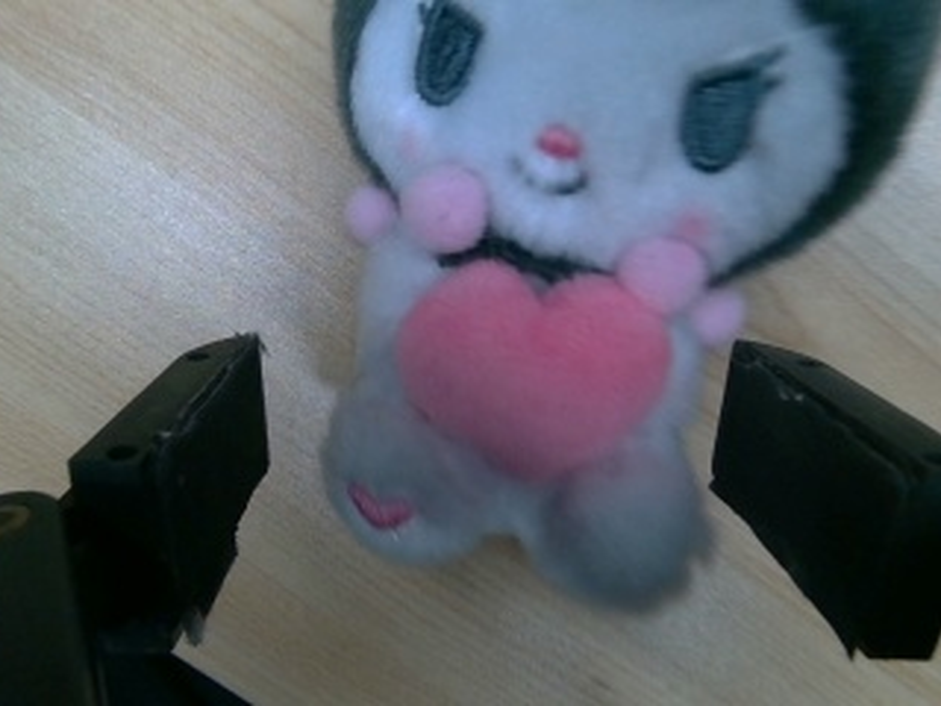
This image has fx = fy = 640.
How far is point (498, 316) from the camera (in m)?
0.093
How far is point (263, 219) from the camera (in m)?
0.121
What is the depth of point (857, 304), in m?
0.114
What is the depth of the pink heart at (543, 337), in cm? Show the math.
True size ≈ 3.0 cm
Edges: (477, 448), (580, 276)
Size in pixels = √((580 − 477)² + (448 − 276)²) = 200 px
Depth = focal length × true size / size in pixels = 640 × 3.0 / 200 = 9.6 cm
